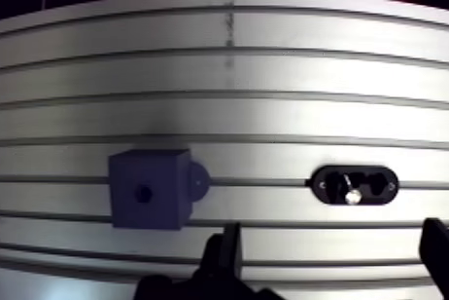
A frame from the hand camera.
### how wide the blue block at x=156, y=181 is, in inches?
3.1 inches wide.

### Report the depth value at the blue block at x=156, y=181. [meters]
Approximately 0.356 meters.

